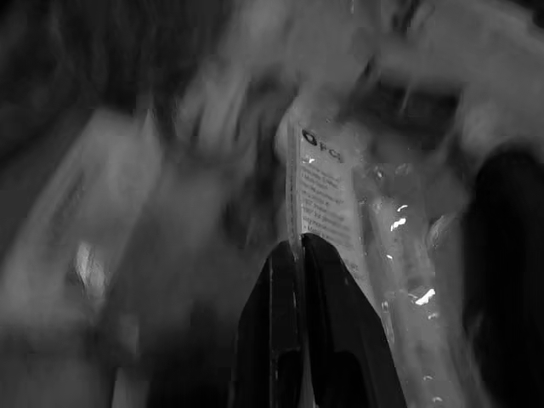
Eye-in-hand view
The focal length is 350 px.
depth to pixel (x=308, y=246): 3.7 inches
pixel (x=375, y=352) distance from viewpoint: 2.6 inches
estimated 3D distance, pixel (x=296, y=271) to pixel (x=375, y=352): 1.1 inches
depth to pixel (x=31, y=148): 8.2 inches
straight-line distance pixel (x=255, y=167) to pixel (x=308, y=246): 6.3 inches
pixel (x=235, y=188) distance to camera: 9.4 inches
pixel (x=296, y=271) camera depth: 3.4 inches
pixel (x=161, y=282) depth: 7.9 inches
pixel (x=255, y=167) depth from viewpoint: 9.7 inches
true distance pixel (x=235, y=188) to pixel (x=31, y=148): 4.9 inches
